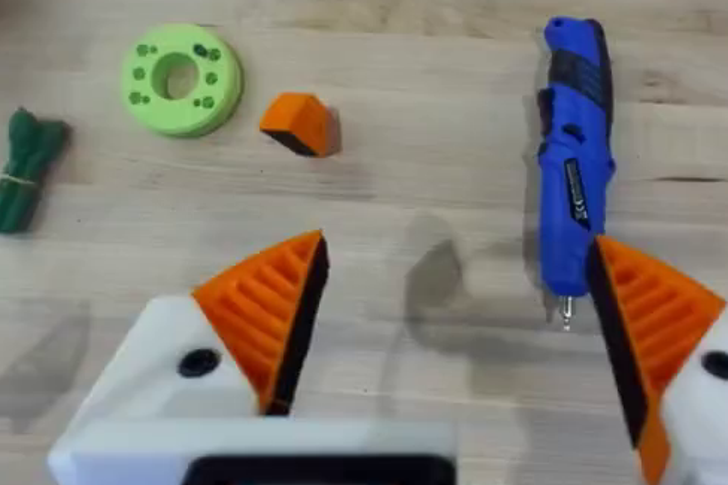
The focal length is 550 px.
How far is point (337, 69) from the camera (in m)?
0.44
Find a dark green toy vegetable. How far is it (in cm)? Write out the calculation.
Position in the image: (36, 136)
Endpoints: (4, 232), (40, 121)
Span in pixels = √((40 - 4)² + (232 - 121)²) = 117 px
Real span ≈ 8.9 cm
Distance = focal length · real span / span in pixels = 550 · 8.9 / 117 = 41.8 cm
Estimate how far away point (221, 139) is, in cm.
43.6
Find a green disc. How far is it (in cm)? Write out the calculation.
Position in the image: (178, 49)
Endpoints: (123, 80), (240, 80)
Span in pixels = 240 - 123 = 117 px
Real span ≈ 9.0 cm
Distance = focal length · real span / span in pixels = 550 · 9.0 / 117 = 42.3 cm
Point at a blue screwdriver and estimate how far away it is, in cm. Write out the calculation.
Position in the image: (576, 99)
Endpoints: (574, 19), (577, 296)
Span in pixels = √((577 - 574)² + (296 - 19)²) = 277 px
Real span ≈ 19.9 cm
Distance = focal length · real span / span in pixels = 550 · 19.9 / 277 = 39.5 cm
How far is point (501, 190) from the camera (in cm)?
42.3
